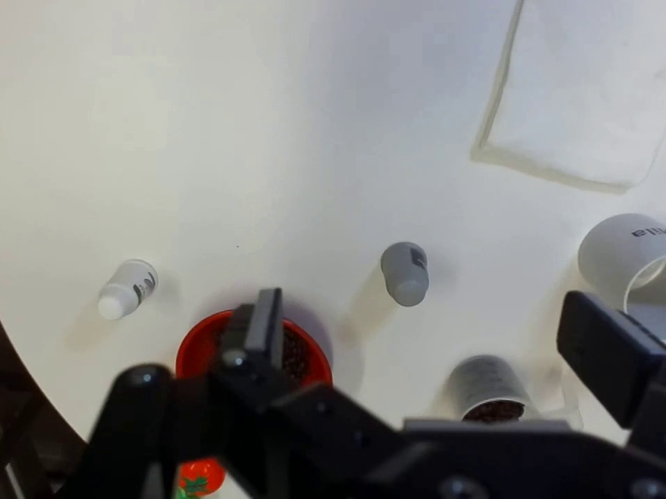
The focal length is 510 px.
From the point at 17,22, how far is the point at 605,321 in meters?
0.561

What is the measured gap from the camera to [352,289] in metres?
0.535

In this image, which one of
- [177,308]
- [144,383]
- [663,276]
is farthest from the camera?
[177,308]

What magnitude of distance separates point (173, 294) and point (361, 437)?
50.6 cm

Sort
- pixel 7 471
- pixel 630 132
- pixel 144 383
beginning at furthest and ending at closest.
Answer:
pixel 7 471 → pixel 630 132 → pixel 144 383

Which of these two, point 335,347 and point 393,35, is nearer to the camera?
point 393,35

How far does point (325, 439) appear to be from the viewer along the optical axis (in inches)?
3.34

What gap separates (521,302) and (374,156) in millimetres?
210

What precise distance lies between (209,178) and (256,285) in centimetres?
12.2

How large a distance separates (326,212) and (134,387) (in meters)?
0.412

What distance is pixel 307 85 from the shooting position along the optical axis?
0.472 metres

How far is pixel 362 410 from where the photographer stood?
0.303 ft

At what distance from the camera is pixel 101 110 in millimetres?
500

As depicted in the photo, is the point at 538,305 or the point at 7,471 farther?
the point at 7,471

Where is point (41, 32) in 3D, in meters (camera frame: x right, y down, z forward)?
(-0.278, -0.208, 0.482)

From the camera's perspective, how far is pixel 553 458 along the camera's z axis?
0.090 metres

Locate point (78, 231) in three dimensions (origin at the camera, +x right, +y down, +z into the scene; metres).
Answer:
(-0.276, -0.019, 0.547)

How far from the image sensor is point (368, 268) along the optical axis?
525mm

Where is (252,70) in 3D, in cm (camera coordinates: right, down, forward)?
(-7.5, -16.7, 47.2)

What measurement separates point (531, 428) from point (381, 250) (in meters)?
0.420

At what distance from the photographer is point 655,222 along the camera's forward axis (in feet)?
1.499

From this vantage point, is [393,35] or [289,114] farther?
[289,114]

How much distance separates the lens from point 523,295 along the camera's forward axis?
0.516 m
